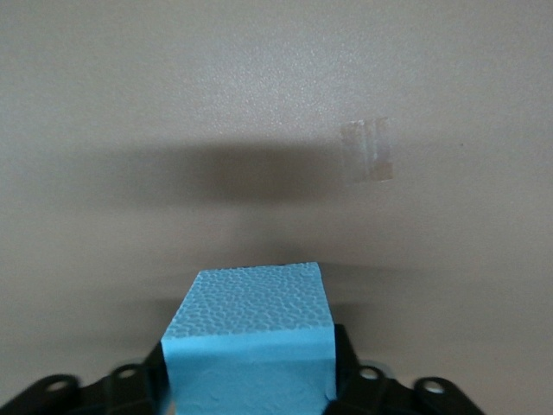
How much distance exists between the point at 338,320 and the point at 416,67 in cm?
12.9

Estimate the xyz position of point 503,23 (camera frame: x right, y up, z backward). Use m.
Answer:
(0.095, 0.080, -0.142)

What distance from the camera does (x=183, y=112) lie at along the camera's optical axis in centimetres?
15.0

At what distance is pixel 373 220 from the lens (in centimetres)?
16.3

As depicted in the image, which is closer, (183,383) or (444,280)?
(183,383)

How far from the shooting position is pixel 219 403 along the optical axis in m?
0.12

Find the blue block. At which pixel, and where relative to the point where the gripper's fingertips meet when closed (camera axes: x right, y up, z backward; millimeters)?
(251, 324), offset (0, 22, 47)

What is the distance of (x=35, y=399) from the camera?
0.318ft

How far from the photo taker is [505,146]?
15.5 centimetres

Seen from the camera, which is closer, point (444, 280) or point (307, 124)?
point (307, 124)

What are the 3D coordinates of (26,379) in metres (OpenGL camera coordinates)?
(-0.142, -0.094, -0.187)

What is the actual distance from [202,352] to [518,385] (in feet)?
0.61

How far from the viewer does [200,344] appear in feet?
0.37

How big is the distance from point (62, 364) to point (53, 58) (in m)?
0.16

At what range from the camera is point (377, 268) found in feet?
0.56

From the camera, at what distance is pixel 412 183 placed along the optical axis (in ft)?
0.52

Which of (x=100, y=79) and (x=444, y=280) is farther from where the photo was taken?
(x=444, y=280)
